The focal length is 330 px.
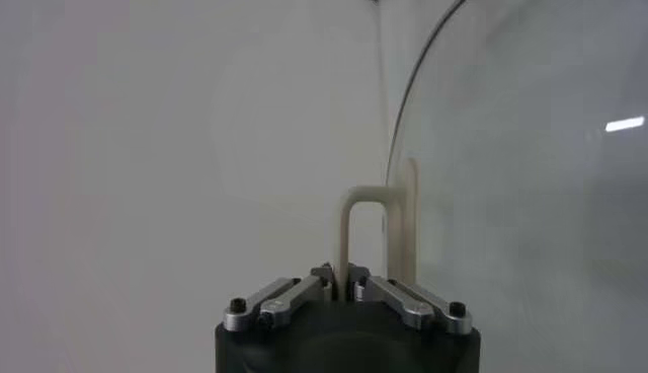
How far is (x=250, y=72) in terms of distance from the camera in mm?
528

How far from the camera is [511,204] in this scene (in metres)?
0.259

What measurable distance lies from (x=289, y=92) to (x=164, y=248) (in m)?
0.308

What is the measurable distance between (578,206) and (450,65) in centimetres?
19.5

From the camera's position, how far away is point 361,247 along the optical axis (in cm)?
53.7

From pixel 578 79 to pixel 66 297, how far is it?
0.641 metres

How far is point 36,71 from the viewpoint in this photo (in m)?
0.495

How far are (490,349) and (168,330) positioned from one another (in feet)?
1.440

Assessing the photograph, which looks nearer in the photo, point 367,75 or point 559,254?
point 559,254

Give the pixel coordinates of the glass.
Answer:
[516, 181]

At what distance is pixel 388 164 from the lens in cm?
54.7

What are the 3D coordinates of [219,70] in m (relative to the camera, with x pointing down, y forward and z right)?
(-0.185, 0.523, -0.168)

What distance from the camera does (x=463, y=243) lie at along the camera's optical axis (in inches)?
13.30

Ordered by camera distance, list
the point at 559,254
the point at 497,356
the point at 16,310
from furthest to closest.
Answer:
1. the point at 16,310
2. the point at 497,356
3. the point at 559,254

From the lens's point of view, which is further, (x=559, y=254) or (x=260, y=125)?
(x=260, y=125)

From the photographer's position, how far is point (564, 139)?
0.204 meters

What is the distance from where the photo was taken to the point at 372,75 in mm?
549

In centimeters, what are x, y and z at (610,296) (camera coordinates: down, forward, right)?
(6.0, 18.2, 15.7)
